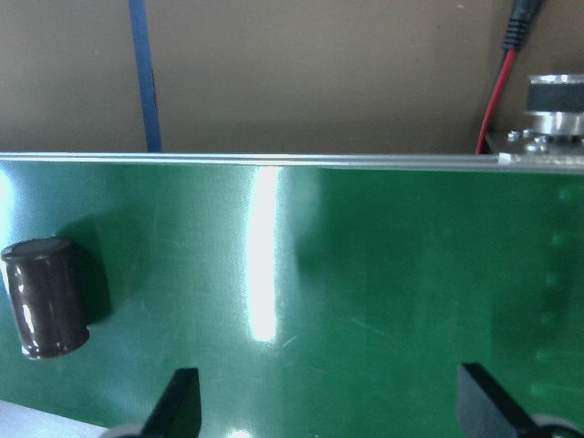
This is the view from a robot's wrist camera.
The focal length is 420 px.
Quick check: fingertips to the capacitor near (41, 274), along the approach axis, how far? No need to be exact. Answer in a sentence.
It's 0.03m.
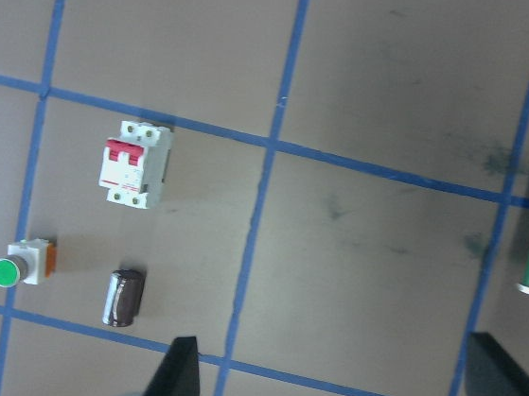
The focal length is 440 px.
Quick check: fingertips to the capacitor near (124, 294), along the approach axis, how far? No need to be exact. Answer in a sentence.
It's 0.28m.
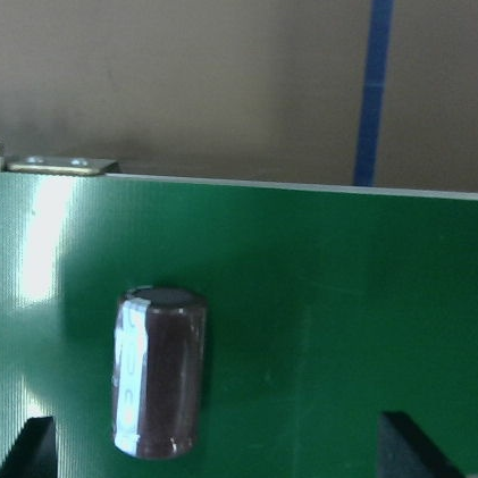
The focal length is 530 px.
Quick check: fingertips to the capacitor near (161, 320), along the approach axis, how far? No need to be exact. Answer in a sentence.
It's 0.02m.
